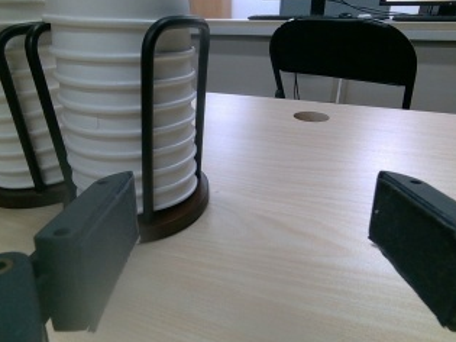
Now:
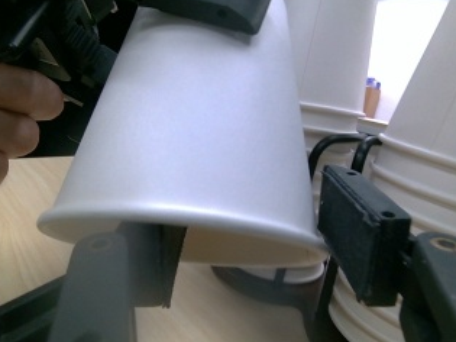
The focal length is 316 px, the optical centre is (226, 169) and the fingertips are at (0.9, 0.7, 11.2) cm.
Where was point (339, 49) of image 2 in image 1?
out of view
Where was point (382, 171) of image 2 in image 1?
[63, 52]
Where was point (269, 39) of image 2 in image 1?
out of view
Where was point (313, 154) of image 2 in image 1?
out of view
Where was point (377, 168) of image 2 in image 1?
[58, 52]
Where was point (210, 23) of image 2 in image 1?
out of view
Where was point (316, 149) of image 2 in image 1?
out of view
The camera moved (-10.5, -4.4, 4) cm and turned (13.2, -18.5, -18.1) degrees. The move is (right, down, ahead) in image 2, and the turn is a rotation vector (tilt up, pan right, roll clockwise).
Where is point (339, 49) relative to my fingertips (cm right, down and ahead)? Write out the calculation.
Same point in image 1: out of view, so can't triangulate
Depth by eye ≈ 20.0 cm
Right of the camera = (x - centre x) * depth / focal length = (339 - 226) * 20.0 / 316 = 7.2 cm
Down from the camera = (y - centre y) * depth / focal length = (49 - 169) * 20.0 / 316 = -7.6 cm
From the fingertips = (right, down, depth) - fingertips = (7.2, -7.6, 20.0) - (0.9, 0.7, 11.2) = (6.3, -8.3, 8.8) cm
Is that point where the fingertips would close? no
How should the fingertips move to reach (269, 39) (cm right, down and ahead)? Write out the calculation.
Same point in image 1: out of view, so can't triangulate
Depth by eye ≈ 10.8 cm
Right of the camera = (x - centre x) * depth / focal length = (269 - 226) * 10.8 / 316 = 1.5 cm
Down from the camera = (y - centre y) * depth / focal length = (39 - 169) * 10.8 / 316 = -4.4 cm
From the fingertips = (right, down, depth) - fingertips = (1.5, -4.4, 10.8) - (0.9, 0.7, 11.2) = (0.6, -5.1, -0.4) cm
Is that point where the fingertips would close? no
